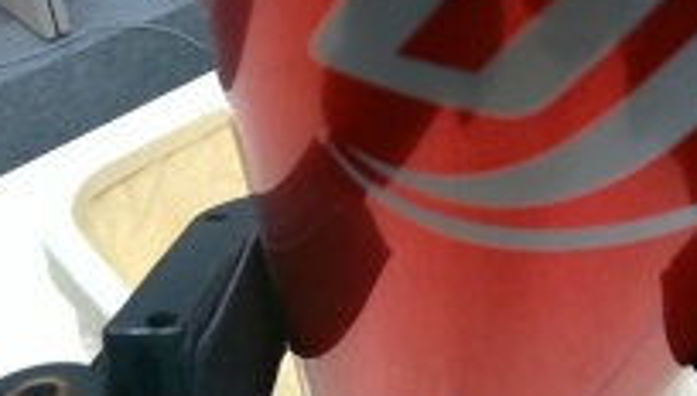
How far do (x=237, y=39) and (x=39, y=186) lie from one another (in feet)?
1.333

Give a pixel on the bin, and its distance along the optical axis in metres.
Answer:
(148, 199), 0.238 metres

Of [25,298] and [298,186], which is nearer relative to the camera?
[298,186]

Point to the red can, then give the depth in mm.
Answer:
[527,131], 48 mm

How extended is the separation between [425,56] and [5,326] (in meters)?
0.362

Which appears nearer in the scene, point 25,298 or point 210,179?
point 210,179

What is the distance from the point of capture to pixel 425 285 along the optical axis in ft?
0.205

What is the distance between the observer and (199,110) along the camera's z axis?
0.781ft

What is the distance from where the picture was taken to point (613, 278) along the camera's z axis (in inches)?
2.31

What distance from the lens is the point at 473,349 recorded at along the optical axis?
67 mm

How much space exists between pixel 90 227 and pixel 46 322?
0.547 feet

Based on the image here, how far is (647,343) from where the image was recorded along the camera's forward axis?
68 mm

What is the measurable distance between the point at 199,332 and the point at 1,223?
0.375 metres

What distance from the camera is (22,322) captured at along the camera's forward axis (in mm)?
364

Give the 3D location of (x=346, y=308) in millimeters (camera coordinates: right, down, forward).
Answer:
(0, 11, 71)

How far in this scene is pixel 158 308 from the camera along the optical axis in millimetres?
75

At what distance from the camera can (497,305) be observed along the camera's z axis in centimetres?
6.2

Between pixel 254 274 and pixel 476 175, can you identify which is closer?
pixel 476 175

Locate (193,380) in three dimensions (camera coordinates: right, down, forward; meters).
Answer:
(-0.014, 0.017, 0.071)
